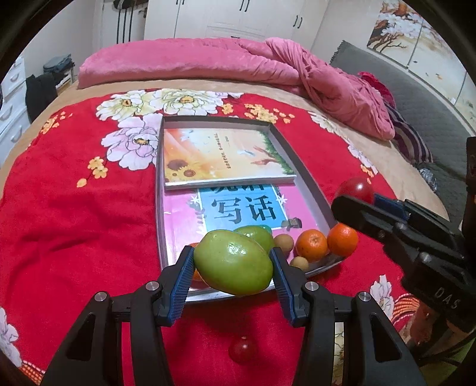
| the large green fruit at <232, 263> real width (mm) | 49 |
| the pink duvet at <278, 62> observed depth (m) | 0.614 |
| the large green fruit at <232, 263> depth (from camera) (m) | 0.097 |
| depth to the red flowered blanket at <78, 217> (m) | 0.171 |
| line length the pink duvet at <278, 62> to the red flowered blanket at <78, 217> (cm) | 87.2 |
